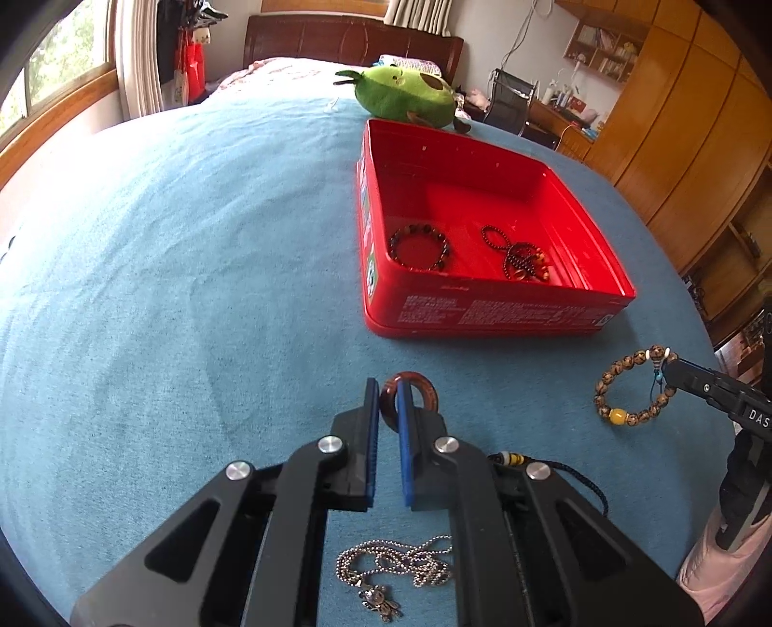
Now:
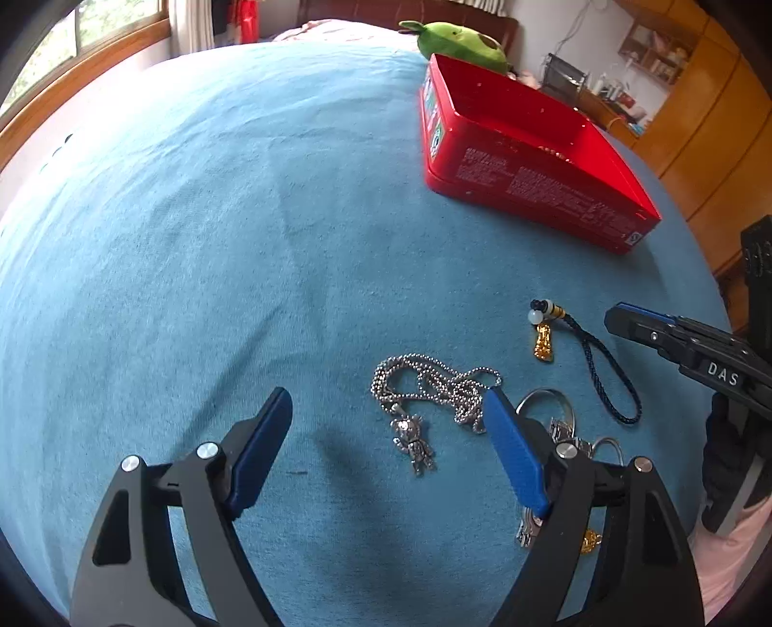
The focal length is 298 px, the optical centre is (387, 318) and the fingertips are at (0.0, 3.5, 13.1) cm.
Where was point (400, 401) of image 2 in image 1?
[363, 577]
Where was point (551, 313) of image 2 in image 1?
[508, 464]
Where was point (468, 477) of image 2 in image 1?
[432, 615]
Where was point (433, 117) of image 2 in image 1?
[367, 231]
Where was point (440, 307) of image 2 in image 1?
[391, 490]
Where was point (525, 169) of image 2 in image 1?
[479, 301]
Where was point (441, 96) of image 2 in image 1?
[372, 210]
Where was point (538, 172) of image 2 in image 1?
[494, 301]
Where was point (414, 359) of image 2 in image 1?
[370, 545]
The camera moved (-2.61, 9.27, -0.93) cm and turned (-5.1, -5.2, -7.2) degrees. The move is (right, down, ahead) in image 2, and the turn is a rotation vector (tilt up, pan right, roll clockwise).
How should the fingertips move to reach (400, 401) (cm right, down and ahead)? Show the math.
In image 1: (363, 577)
Lens distortion: too large to triangulate
Depth ≈ 14.3 cm
Right of the camera = (x - centre x) · depth / focal length = (400 - 387) · 14.3 / 298 = 0.6 cm
Down from the camera = (y - centre y) · depth / focal length = (401 - 318) · 14.3 / 298 = 4.0 cm
From the fingertips = (right, down, depth) - fingertips = (0.6, 4.0, 14.3) - (0.0, 3.5, 13.1) = (0.6, 0.5, 1.2) cm
Between the fingers? maybe
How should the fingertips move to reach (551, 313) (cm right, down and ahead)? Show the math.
In image 1: (508, 464)
Lens distortion: too large to triangulate
Depth ≈ 17.3 cm
Right of the camera ≈ 10.6 cm
Down from the camera ≈ -0.3 cm
From the fingertips = (right, down, depth) - fingertips = (10.6, -0.3, 17.3) - (0.0, 3.5, 13.1) = (10.6, -3.8, 4.2) cm
Between the fingers? no
